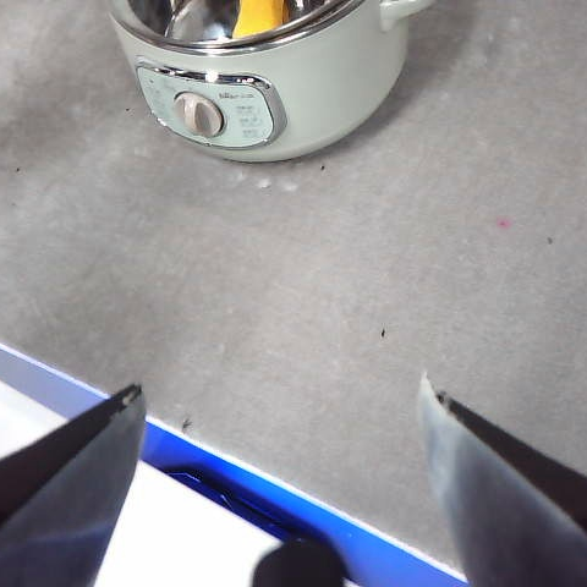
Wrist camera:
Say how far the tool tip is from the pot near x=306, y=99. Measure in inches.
Approximately 13.4 inches.
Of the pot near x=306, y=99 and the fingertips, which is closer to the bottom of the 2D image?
The fingertips.
